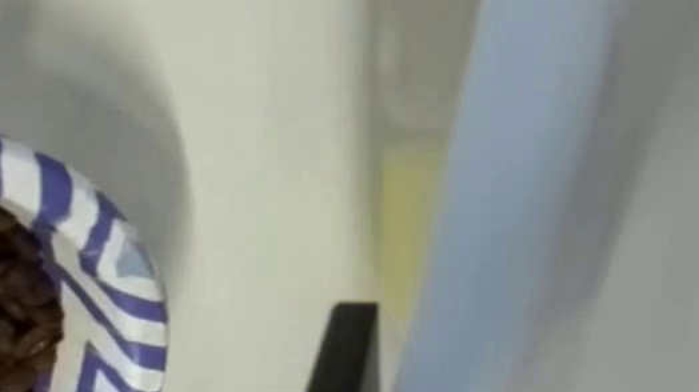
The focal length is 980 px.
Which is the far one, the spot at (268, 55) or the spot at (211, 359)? spot at (211, 359)
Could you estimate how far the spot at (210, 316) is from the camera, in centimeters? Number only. 30.1
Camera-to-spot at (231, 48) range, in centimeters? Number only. 25.3
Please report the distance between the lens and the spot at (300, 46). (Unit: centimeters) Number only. 26.2
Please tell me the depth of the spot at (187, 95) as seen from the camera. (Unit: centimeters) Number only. 25.4
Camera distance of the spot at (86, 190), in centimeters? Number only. 21.7
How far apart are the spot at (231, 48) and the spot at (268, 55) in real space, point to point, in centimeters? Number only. 1.1
